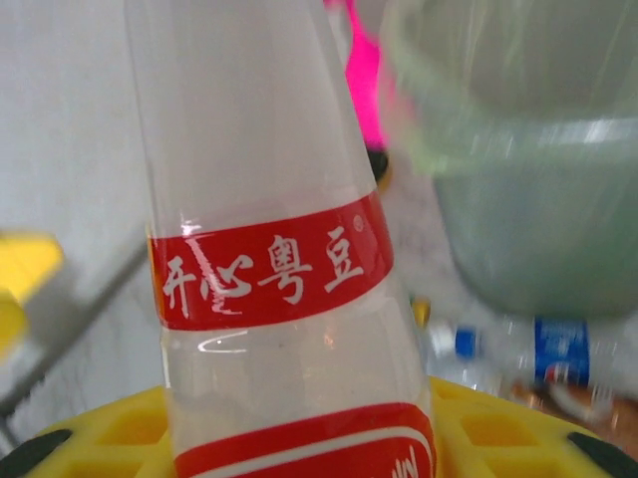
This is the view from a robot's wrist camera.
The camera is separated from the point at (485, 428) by 71 mm.
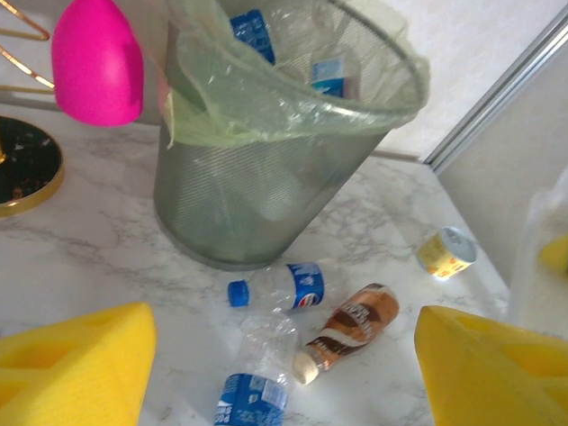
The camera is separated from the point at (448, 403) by 78 mm.
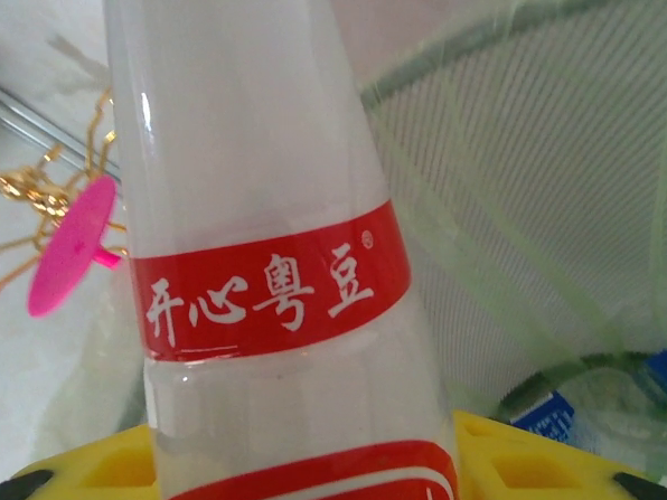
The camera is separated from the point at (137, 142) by 63 mm.
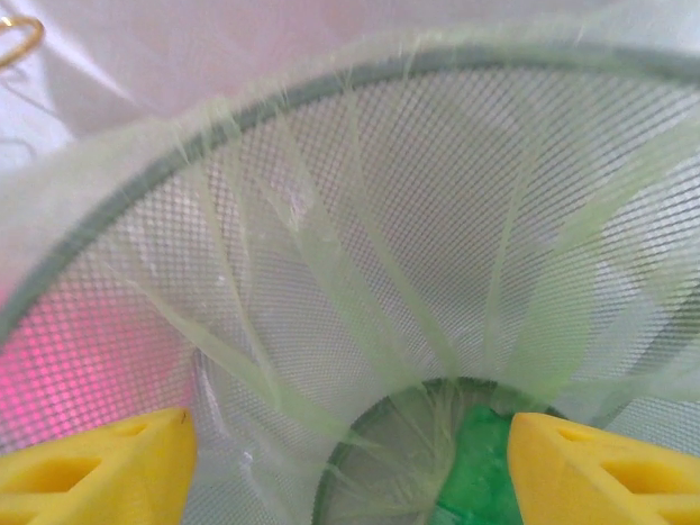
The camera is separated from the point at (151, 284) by 167 mm.
